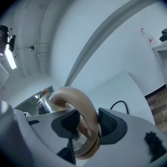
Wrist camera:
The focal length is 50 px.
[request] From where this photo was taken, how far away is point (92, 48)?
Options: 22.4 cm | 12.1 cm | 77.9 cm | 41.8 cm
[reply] 77.9 cm
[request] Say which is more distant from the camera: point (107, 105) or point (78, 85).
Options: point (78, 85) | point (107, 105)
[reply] point (78, 85)
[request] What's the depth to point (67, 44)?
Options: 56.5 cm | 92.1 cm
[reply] 92.1 cm
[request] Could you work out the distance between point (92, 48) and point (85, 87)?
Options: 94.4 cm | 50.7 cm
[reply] 94.4 cm
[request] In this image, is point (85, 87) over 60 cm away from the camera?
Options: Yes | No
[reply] Yes
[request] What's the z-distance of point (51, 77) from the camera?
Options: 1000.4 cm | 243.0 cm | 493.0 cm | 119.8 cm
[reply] 243.0 cm
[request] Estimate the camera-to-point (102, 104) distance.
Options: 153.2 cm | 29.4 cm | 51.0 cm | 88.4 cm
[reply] 29.4 cm
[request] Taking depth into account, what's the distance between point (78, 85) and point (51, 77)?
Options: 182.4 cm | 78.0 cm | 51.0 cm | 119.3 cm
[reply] 182.4 cm
